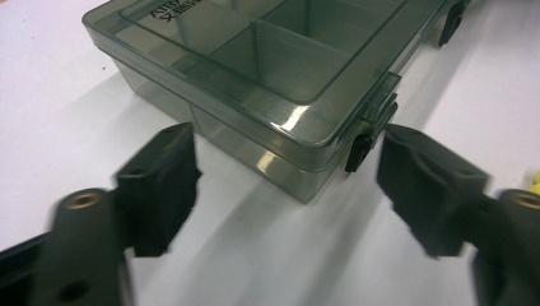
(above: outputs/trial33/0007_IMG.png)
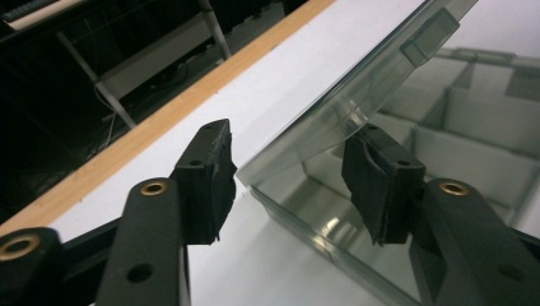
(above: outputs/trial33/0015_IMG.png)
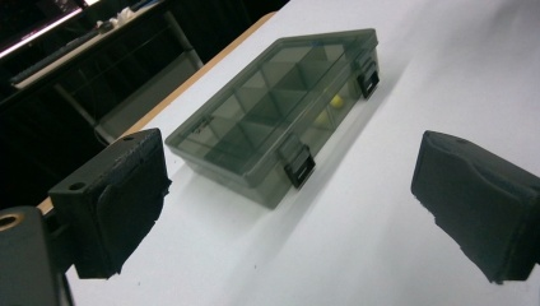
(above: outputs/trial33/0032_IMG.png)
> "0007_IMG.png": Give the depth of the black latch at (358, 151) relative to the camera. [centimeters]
11.2
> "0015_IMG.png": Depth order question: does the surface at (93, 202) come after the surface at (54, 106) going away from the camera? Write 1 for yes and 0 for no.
0
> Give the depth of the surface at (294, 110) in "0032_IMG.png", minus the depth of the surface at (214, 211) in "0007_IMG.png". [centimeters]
10.1
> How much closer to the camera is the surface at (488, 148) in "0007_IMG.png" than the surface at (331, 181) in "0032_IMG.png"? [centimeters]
8.3
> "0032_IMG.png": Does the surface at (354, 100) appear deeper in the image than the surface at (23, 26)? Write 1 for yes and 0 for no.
0
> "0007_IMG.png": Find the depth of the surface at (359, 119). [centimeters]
9.7
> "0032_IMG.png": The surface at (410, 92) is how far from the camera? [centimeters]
25.1
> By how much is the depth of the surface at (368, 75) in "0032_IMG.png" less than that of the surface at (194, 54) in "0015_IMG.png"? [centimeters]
184.1
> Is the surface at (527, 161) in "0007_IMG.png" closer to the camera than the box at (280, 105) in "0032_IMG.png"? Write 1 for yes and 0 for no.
1
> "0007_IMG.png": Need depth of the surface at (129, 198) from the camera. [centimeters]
7.1
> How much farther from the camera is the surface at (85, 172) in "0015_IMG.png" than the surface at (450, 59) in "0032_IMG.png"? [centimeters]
9.8
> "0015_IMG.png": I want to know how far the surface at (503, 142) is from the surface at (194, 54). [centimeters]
217.2
